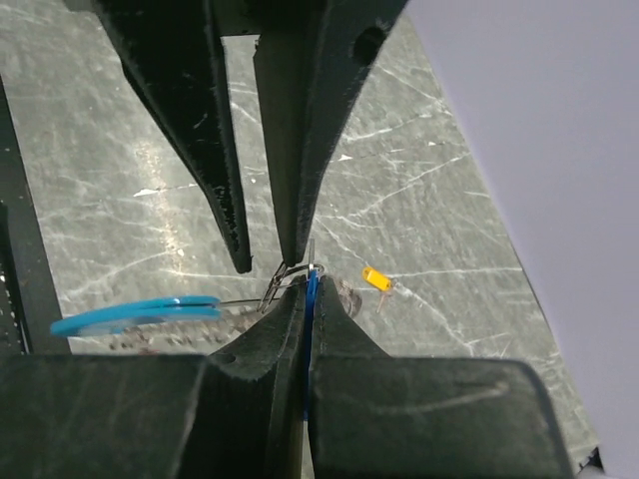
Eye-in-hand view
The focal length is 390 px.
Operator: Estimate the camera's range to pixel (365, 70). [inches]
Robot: 3.7in
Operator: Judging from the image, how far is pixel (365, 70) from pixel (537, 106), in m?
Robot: 0.683m
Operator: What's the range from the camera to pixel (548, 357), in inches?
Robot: 27.2in
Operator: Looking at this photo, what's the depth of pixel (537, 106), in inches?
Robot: 25.7in
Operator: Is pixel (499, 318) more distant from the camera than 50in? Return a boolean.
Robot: false
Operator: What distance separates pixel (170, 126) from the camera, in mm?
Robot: 89mm
